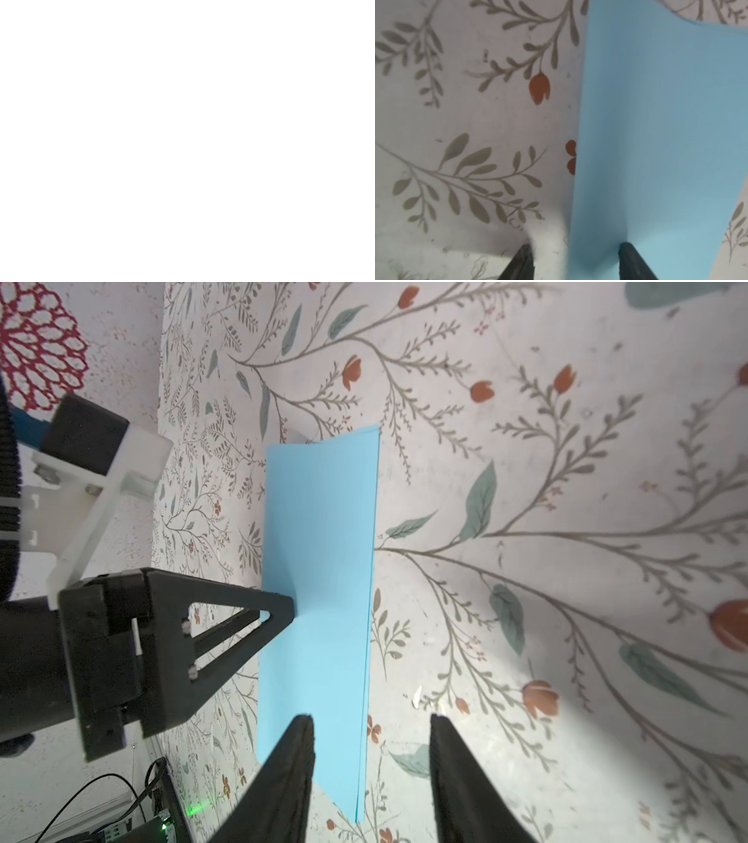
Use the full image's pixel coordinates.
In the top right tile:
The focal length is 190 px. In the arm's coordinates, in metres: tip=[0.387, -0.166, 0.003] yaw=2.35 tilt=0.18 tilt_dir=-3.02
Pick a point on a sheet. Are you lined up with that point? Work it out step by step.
Sheet: pixel (676, 137)
Going straight down, the gripper lands at: (576, 248)
Gap right in the picture ≈ 0.046 m
Gap up in the picture ≈ 0.053 m
Picture right, in the arm's axes = (cos(yaw), sin(yaw)) = (cos(2.35), sin(2.35)) = (-0.703, 0.711)
Picture up, in the arm's axes = (-sin(yaw), cos(yaw)) = (-0.711, -0.703)
Move = gap right × picture right + gap up × picture up = 0.046 × (-0.703, 0.711) + 0.053 × (-0.711, -0.703) = (-0.070, -0.005) m
Target = tip + move = (0.387, -0.166) + (-0.070, -0.005) = (0.317, -0.171) m
Distance to move = √((-0.070)² + (-0.005)²) = 0.070 m
Lined up (within 0.02 m)? 0.070 ≥ 0.02, so no
